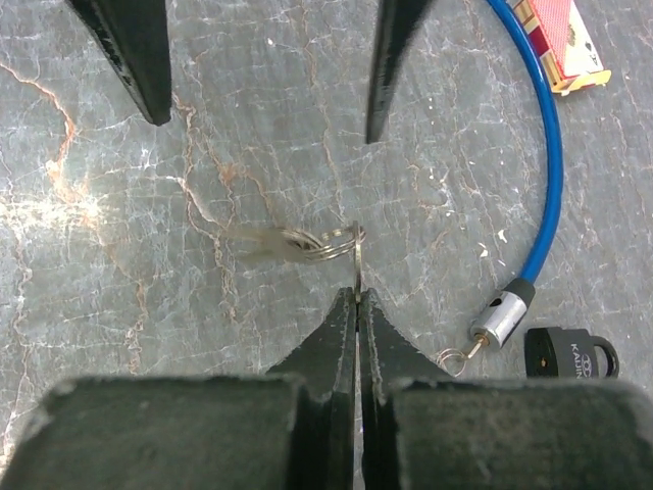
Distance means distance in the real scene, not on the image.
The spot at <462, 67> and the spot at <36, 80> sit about 30.8 cm from each other.
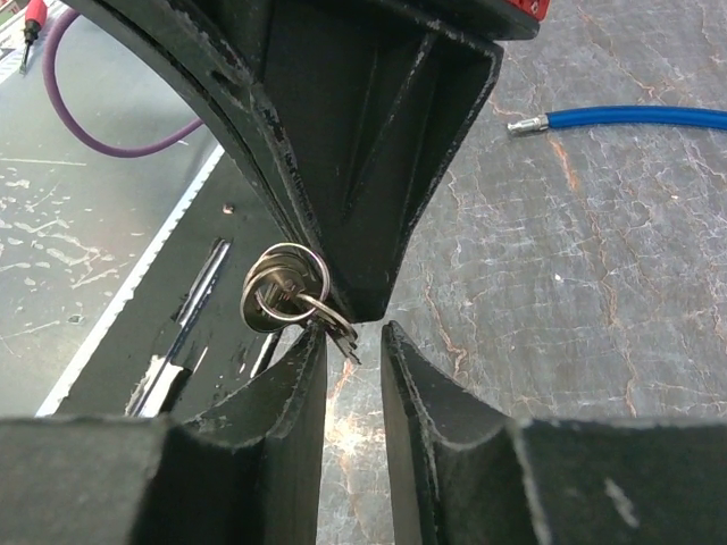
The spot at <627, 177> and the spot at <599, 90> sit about 10.5 cm from each other.
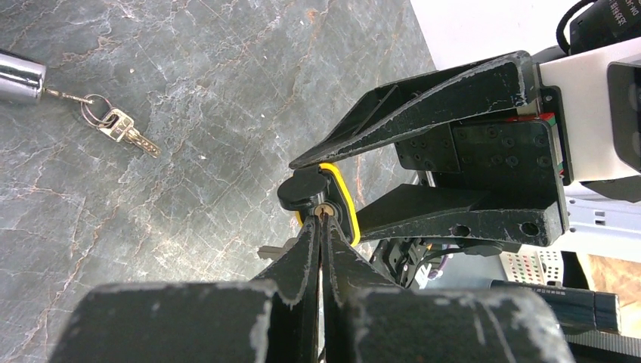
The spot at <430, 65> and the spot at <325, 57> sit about 28.5 cm from each other.
